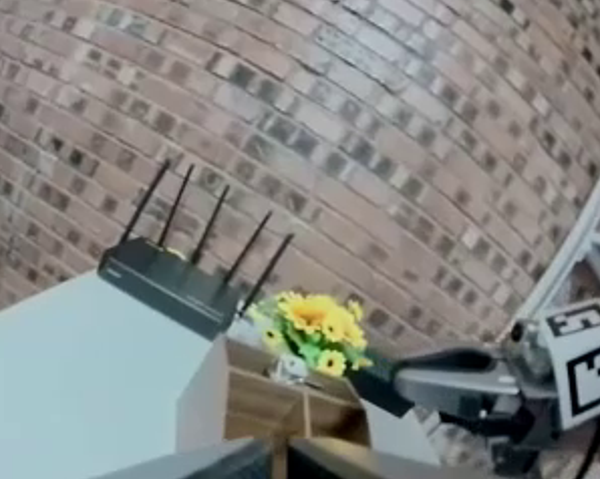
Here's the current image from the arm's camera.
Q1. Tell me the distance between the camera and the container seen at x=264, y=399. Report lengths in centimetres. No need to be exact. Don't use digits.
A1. twenty-seven centimetres

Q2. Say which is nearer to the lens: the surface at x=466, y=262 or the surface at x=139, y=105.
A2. the surface at x=139, y=105

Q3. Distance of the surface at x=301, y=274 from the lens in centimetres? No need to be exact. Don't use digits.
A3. seventy-two centimetres

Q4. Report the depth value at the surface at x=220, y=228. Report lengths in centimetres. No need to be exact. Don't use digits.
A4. sixty-nine centimetres

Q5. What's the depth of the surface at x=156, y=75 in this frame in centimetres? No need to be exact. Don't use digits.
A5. sixty-three centimetres

